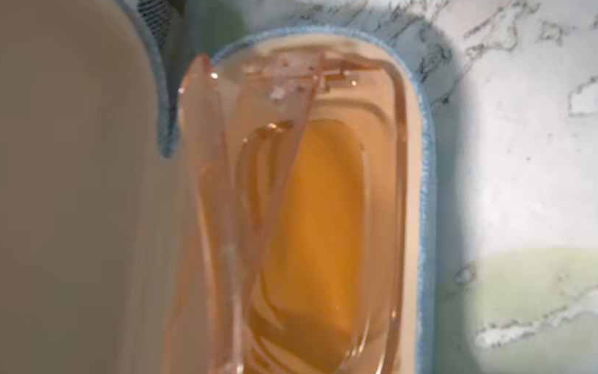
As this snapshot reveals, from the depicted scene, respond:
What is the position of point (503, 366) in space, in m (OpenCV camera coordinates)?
(0.041, 0.033, 0.094)

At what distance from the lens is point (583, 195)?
8.7 centimetres

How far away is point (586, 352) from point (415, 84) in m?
0.061

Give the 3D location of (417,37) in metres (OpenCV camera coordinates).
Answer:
(0.029, -0.033, 0.113)

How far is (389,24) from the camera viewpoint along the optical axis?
0.119 metres

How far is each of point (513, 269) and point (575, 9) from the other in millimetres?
52

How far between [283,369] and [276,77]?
0.208 ft

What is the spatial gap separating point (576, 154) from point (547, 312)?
2.9 centimetres

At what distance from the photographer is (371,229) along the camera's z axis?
0.361ft

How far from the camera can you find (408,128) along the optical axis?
4.19 inches

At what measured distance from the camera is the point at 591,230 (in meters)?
0.086

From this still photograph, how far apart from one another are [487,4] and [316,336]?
0.259 ft

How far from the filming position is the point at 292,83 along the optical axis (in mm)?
123

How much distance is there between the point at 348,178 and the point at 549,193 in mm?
45

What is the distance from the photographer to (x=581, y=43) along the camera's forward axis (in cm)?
9.0

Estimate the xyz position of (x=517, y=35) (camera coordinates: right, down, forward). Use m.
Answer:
(0.047, -0.031, 0.098)

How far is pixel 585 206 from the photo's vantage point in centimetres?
8.7

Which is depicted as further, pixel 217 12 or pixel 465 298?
pixel 217 12

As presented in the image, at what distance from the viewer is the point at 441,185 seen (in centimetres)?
10.6

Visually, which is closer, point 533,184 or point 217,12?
point 533,184
